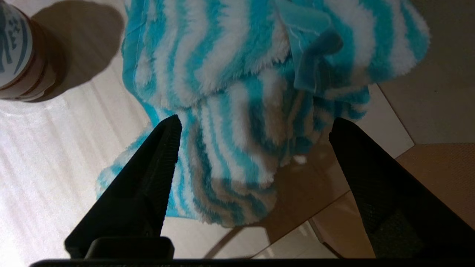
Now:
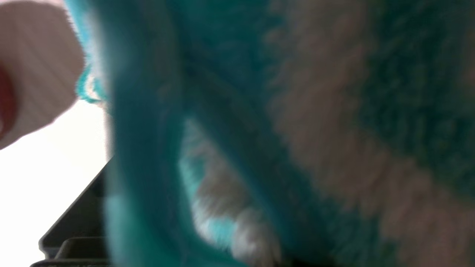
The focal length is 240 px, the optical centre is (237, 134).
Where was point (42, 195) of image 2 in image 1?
[76, 137]
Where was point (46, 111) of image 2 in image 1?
[85, 75]
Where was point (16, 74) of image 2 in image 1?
[65, 48]
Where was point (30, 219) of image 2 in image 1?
[66, 156]
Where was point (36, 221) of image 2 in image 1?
[69, 157]
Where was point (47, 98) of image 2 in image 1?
[86, 66]
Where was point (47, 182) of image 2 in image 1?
[81, 127]
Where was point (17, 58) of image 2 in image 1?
[67, 37]
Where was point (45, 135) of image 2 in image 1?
[82, 92]
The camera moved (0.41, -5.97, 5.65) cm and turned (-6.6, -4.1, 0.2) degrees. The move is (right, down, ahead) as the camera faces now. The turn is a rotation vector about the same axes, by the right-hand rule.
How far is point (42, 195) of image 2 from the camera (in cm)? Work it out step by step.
Same point in image 1: (76, 137)
Lens distortion: small
Without the rotation = (76, 137) rotated by (6.6, 4.1, -0.2) degrees = (99, 110)
Parallax in y = 110 - 195 = -85 px
Pixels from centre = 110 - 134 = -24 px
Depth = (focal length · move down - pixels from centre · move ahead) / parallax = (240 · (-5.97) - (-24) · 5.65) / (-85) = (-1432.8 - (-135.6)) / (-85) = -1297.2 / (-85) = 15.3 cm
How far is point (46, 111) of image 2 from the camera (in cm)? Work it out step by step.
Same point in image 1: (85, 75)
Lens distortion: small
Without the rotation = (85, 75) rotated by (6.6, 4.1, -0.2) degrees = (103, 48)
Parallax in y = 48 - 111 = -63 px
Pixels from centre = 48 - 134 = -86 px
Depth = (focal length · move down - pixels from centre · move ahead) / parallax = (240 · (-5.97) - (-86) · 5.65) / (-63) = (-1432.8 - (-485.9)) / (-63) = -946.9 / (-63) = 15.0 cm
